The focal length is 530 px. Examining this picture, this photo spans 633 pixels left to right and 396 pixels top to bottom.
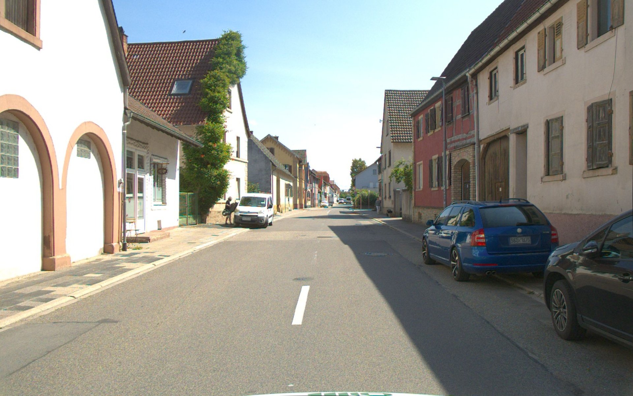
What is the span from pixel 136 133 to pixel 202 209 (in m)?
10.3

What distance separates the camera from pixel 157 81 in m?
32.0

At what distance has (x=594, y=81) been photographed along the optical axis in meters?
12.0

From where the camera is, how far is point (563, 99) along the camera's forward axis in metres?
13.4

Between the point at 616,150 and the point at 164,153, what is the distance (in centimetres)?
1784

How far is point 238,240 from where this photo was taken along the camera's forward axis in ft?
63.0

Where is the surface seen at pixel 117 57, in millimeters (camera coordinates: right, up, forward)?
(-5640, 3606, 14705)

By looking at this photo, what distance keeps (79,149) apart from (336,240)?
9285mm

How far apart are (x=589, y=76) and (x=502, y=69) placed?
5.66 m

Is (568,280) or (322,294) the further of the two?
(322,294)

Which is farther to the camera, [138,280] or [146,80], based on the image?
[146,80]

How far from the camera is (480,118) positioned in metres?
20.1

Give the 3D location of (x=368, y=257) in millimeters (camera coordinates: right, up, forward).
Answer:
(1176, -1527, 13526)

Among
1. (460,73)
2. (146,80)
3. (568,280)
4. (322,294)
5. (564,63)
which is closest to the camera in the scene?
(568,280)

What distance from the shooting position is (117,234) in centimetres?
1478

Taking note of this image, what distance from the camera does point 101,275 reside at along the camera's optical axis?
10.6m

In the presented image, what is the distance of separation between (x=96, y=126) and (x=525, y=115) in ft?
39.3

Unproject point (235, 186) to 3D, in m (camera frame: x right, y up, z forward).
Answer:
(-5.66, 0.51, 35.05)

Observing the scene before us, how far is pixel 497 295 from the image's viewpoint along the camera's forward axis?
877 cm

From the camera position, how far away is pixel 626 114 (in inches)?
425

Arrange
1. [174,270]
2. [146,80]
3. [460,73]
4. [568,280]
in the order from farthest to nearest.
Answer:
[146,80] → [460,73] → [174,270] → [568,280]

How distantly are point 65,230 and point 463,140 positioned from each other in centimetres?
1596

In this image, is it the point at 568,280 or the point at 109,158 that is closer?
the point at 568,280
